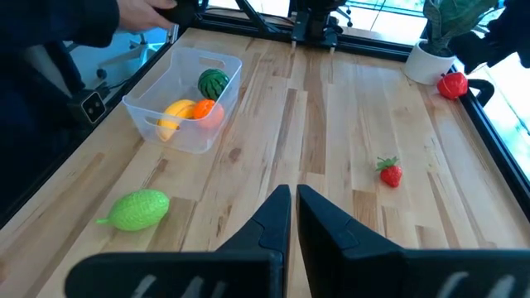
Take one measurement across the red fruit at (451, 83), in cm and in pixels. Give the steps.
Real size ≈ 5.5 cm
Edges: (446, 75), (459, 95)
Apparent size = √((459 - 446)² + (95 - 75)²) = 24 px
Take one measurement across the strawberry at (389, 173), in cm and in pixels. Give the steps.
Real size ≈ 4.3 cm
Edges: (389, 159), (390, 186)
Apparent size = √((390 - 389)² + (186 - 159)²) = 27 px
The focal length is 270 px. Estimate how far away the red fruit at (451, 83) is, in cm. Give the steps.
Distance from the camera = focal length × real size / apparent size = 270 × 5.5 / 24 = 61.9 cm
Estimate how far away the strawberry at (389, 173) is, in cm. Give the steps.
Distance from the camera = focal length × real size / apparent size = 270 × 4.3 / 27 = 43.0 cm
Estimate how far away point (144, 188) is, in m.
0.390
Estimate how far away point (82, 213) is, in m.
0.356
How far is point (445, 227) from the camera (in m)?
0.396
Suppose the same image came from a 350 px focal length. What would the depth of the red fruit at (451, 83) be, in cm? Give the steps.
Distance from the camera = focal length × real size / apparent size = 350 × 5.5 / 24 = 80.2 cm
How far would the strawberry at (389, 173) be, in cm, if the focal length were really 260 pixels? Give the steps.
Distance from the camera = focal length × real size / apparent size = 260 × 4.3 / 27 = 41.4 cm
